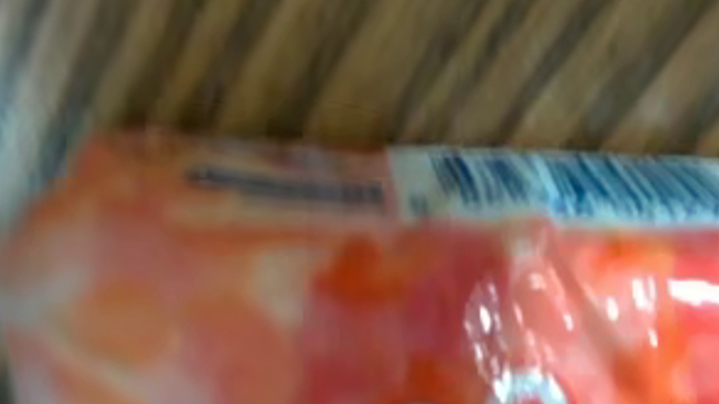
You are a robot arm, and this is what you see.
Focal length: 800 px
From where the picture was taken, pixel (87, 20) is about seven centimetres away.
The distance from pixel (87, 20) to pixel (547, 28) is four centimetres.
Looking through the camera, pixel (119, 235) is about five centimetres away.
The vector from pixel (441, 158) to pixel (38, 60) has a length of four centimetres.
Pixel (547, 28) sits seven centimetres from the camera.
